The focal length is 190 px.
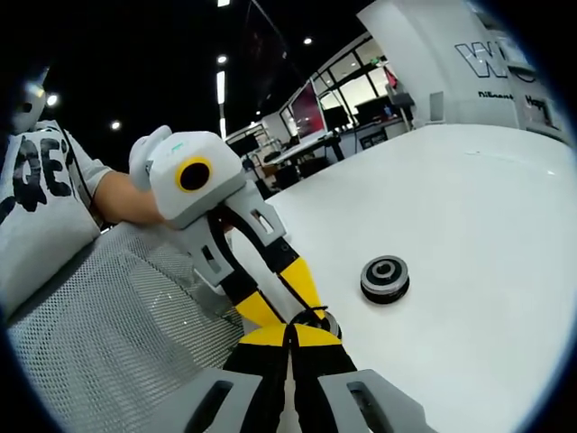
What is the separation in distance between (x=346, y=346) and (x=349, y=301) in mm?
45

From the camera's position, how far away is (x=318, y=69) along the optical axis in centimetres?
294.6

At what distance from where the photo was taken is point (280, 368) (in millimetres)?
62

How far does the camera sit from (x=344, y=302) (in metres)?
0.158

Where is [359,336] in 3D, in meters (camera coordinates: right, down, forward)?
(0.052, 0.081, 0.123)

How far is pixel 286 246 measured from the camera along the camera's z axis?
143 mm

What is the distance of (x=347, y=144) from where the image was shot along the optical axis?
1841 mm

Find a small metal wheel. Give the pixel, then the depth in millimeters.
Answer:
(324,324), 128 millimeters

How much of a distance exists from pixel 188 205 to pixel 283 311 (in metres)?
0.133

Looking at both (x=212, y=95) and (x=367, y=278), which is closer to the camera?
(x=367, y=278)

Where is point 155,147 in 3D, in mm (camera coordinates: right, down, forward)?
(-109, -66, 115)

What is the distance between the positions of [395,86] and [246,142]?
8.661 ft

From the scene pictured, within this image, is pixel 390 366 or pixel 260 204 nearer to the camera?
pixel 390 366

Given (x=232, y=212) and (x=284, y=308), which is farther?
(x=284, y=308)

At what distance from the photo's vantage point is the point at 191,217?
5.77 inches

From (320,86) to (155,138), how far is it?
453.4 centimetres

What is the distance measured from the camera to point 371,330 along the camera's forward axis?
12.1cm

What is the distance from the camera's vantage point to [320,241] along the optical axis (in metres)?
0.265
